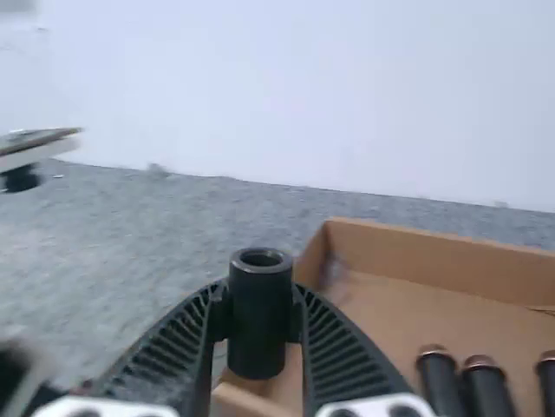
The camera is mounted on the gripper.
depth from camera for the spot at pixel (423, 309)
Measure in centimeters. 25.6 cm
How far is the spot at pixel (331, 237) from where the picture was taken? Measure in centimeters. 28.4 cm
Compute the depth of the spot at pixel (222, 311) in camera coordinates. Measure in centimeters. 11.2 cm
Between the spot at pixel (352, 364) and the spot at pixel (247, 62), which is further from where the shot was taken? the spot at pixel (247, 62)
